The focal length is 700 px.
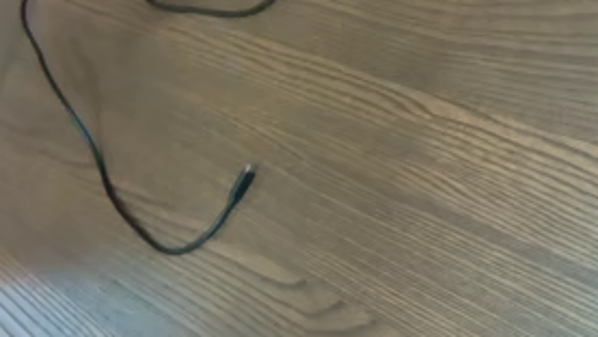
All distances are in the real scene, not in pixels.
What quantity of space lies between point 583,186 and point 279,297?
0.804ft

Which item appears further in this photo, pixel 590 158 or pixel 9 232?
pixel 9 232

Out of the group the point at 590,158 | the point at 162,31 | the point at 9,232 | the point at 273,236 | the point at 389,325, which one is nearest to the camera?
the point at 590,158

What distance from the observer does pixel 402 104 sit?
512 millimetres

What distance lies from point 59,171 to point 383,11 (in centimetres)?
37.1

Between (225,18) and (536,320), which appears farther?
(225,18)

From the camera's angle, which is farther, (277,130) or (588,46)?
(277,130)

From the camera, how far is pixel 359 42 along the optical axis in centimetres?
54.7

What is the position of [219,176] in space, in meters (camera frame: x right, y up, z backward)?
(-0.063, -0.007, -0.606)

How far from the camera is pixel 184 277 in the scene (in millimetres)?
607

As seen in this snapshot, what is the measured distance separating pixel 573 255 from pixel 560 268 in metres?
0.012

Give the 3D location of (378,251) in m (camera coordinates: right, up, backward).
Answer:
(0.058, -0.059, -0.499)

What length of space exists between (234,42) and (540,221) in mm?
319

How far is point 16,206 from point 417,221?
0.453 m

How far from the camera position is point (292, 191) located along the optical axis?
55.7 cm

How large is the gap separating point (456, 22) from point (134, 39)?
1.106ft

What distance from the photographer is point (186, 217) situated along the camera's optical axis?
24.37 inches

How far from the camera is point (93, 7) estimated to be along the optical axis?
2.477 feet

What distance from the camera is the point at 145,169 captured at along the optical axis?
0.662 meters

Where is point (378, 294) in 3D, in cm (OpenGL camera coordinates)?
(5.7, -8.9, -49.2)

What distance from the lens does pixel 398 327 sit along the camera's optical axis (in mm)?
478

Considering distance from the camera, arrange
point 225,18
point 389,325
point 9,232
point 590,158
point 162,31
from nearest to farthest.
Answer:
point 590,158 → point 389,325 → point 225,18 → point 162,31 → point 9,232

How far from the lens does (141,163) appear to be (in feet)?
2.182
